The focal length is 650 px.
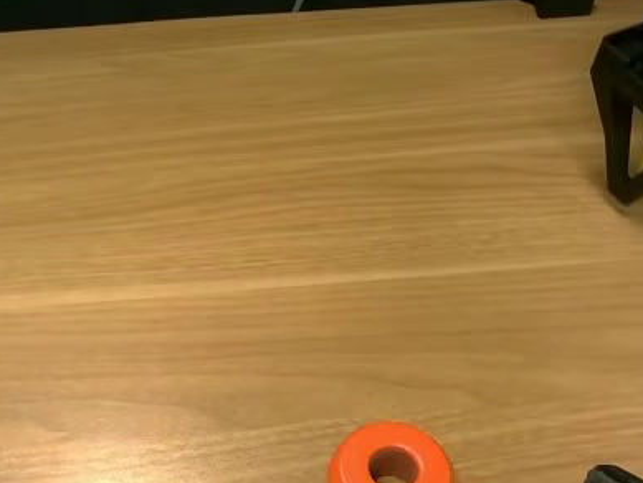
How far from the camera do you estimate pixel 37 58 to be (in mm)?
516

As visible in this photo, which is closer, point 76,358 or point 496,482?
point 496,482

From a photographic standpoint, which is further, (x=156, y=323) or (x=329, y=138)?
(x=329, y=138)

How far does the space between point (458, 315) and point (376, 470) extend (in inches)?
3.92

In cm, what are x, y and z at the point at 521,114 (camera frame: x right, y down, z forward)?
(13.0, -8.2, 44.2)

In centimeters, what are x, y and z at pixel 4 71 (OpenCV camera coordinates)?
(-25.2, -13.5, 50.0)

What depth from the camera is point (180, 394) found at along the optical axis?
0.259m

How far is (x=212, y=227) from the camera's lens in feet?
1.134

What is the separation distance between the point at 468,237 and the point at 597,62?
10.0cm

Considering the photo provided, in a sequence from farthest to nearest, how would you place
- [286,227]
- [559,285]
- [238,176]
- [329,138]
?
[329,138], [238,176], [286,227], [559,285]

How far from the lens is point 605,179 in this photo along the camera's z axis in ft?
1.257

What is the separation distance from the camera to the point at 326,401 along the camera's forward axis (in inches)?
10.16

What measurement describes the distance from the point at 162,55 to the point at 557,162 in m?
0.311

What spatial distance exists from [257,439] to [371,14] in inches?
17.30

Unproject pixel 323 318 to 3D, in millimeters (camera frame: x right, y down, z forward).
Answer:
(0, 35, 294)

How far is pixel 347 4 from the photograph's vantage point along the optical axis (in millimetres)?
673

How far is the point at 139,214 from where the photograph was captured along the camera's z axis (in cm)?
35.5

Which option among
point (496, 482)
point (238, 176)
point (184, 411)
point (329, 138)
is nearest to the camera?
point (496, 482)

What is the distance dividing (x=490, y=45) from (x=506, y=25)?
0.152 feet

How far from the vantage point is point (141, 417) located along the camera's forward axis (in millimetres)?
250

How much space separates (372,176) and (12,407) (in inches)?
9.10

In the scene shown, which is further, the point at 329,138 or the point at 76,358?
the point at 329,138

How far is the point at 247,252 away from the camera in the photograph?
33.0 centimetres
